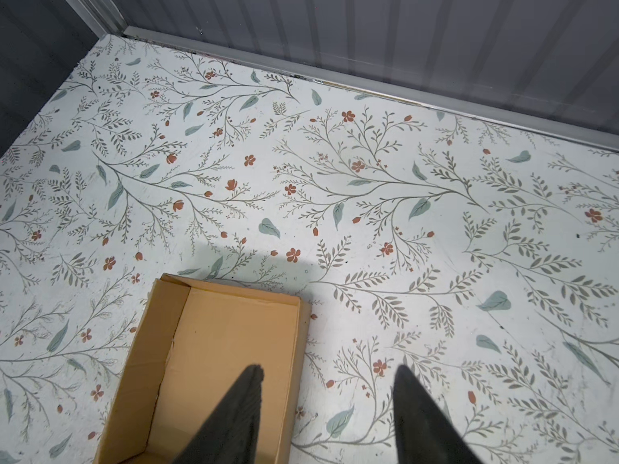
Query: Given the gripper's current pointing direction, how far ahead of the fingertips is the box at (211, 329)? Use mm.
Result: 156 millimeters
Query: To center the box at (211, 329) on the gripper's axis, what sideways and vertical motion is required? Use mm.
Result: left: 123 millimeters; down: 141 millimeters
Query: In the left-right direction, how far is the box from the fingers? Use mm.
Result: left: 123 millimeters
